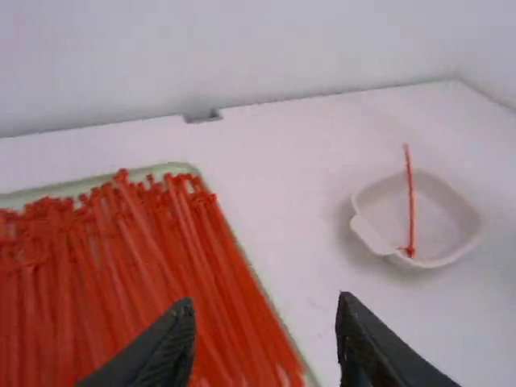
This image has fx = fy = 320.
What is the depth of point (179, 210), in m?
0.38
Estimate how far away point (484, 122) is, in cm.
74.6
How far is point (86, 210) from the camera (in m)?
0.36
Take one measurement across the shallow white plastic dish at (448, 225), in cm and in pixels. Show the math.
Actual size ≈ 14.5 cm
Edge pixels: (370, 184), (458, 258)
Size in the image = √((458 − 370)² + (258 − 184)²) = 115 px
